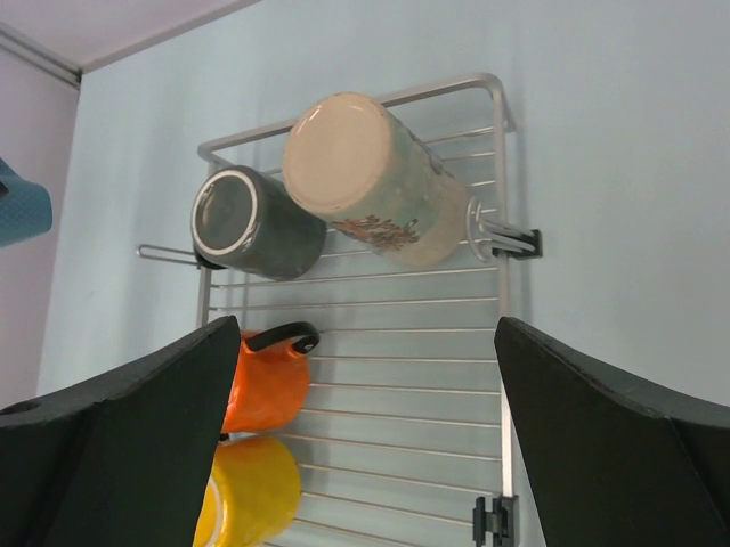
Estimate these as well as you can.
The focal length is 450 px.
If the blue mug at pixel 26,213 were pushed sideways until it fit snugly against the orange mug at pixel 269,388, which way would it travel in the photo, left or right? Answer: right
If the blue mug at pixel 26,213 were packed so it is in the same image column as the yellow mug at pixel 254,484, would that mean pushing it right? Answer: yes
Trimming the image from the top edge downward, which of the dark grey mug at pixel 249,228 or the orange mug at pixel 269,388 stays visible longer? Answer: the orange mug
Would the yellow mug at pixel 254,484 be on the left or right hand side of a person looking over the camera's shoulder? Answer: left
